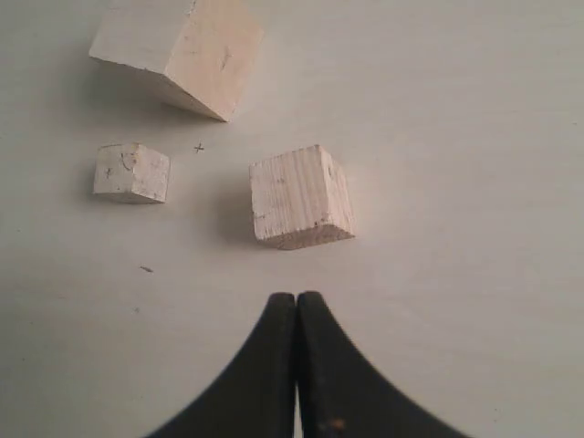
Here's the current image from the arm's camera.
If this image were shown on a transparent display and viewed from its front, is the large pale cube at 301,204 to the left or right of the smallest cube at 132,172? right
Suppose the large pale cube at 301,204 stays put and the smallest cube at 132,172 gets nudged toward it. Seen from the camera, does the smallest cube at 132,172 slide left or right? right
